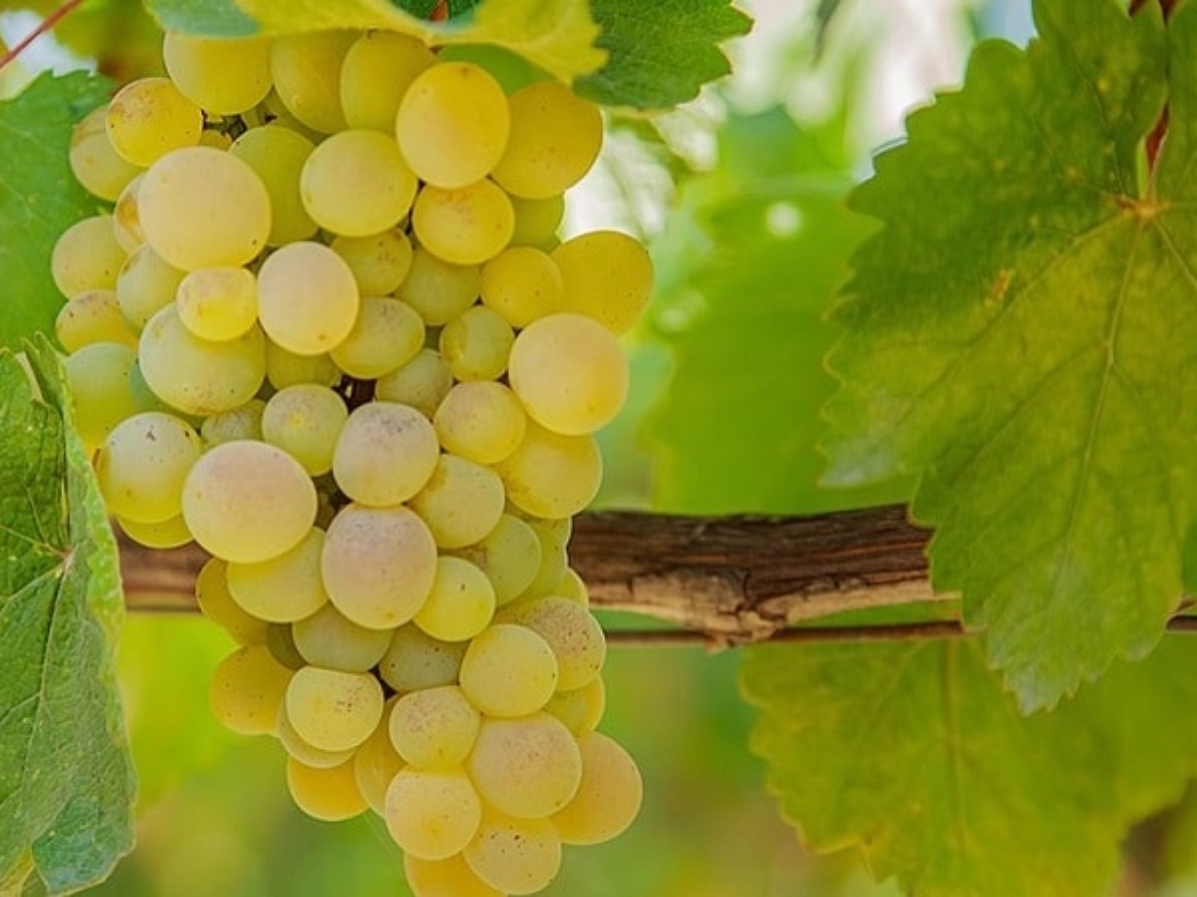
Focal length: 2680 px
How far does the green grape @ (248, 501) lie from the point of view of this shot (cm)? 35.3 cm
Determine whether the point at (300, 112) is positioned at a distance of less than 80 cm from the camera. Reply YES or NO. YES
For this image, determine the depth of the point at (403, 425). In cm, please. 36.1 cm
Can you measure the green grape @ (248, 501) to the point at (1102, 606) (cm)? 15.2 cm
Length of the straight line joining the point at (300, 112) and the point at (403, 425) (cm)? 4.9 cm
